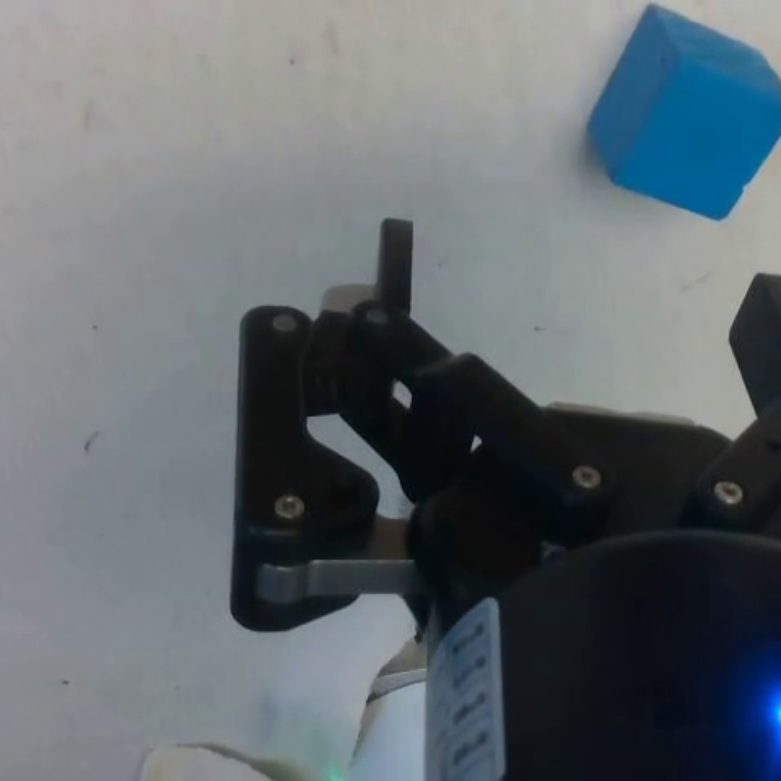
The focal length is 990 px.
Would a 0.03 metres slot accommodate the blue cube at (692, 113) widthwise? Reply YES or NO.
NO
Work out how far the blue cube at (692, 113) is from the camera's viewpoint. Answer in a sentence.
Looking through the camera, the blue cube at (692, 113) is about 33.8 centimetres away.
